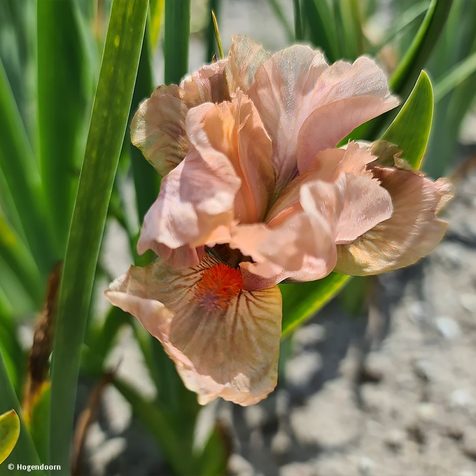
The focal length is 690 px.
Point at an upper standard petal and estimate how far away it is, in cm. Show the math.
Pixel: (314, 103)
Edges: (267, 129), (380, 69)
Size in pixels = sqrt((380 - 267)^2 + (129 - 69)^2) = 128 px
True size: about 3.3 cm
Depth = focal length * true size / size in pixels = 690 * 3.3 / 128 = 17.8 cm
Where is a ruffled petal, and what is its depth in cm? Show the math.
Pixel: (207, 334)
Edges: (122, 276), (276, 376)
Size in pixels = sqrt((276 - 122)^2 + (376 - 276)^2) = 184 px
True size: about 4.5 cm
Depth = focal length * true size / size in pixels = 690 * 4.5 / 184 = 16.9 cm
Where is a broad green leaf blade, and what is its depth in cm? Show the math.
Pixel: (413, 123)
Edges: (405, 159), (425, 73)
Size in pixels = sqrt((425 - 405)^2 + (159 - 73)^2) = 88 px
True size: about 2.4 cm
Depth = focal length * true size / size in pixels = 690 * 2.4 / 88 = 18.8 cm
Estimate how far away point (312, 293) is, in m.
0.212
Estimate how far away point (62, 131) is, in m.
0.278
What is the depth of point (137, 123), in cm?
18.0
